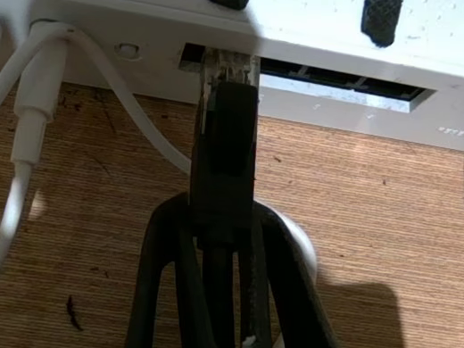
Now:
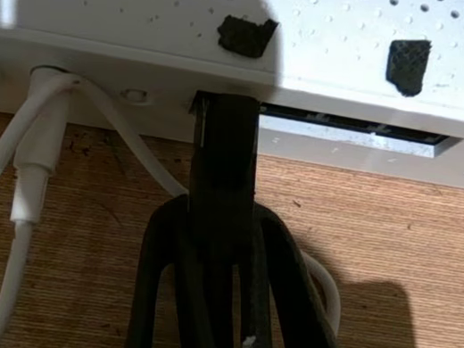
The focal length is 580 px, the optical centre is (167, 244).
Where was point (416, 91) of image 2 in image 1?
[389, 42]
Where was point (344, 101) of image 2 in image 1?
[322, 51]
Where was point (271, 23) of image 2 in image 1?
out of view
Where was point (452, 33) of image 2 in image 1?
out of view
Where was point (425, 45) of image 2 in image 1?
out of view
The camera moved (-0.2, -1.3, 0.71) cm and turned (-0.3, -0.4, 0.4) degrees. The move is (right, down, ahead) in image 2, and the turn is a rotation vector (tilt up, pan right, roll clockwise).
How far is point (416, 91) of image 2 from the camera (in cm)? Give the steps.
Match in image 1: (389, 42)
Lens distortion: small
Corrected for the turn = (389, 42) rotated by (0.3, 0.4, -0.4) degrees = (393, 36)
Disparity in y = 36 − 91 = -55 px
Pixels from centre = 36 − 244 = -208 px
Depth = (focal length × move down − pixels from centre × move ahead) / disparity = (580 × (-1.3) − (-208) × 0.71) / (-55) = (-754 − (-147.68)) / (-55) = -606.32 / (-55) = 11.0 cm
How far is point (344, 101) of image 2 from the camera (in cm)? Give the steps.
Match in image 1: (322, 51)
Lens distortion: small
Corrected for the turn = (322, 51) rotated by (0.3, 0.4, -0.4) degrees = (325, 46)
Disparity in y = 46 − 101 = -55 px
Pixels from centre = 46 − 244 = -198 px
Depth = (focal length × move down − pixels from centre × move ahead) / disparity = (580 × (-1.3) − (-198) × 0.71) / (-55) = (-754 − (-140.58)) / (-55) = -613.42 / (-55) = 11.2 cm
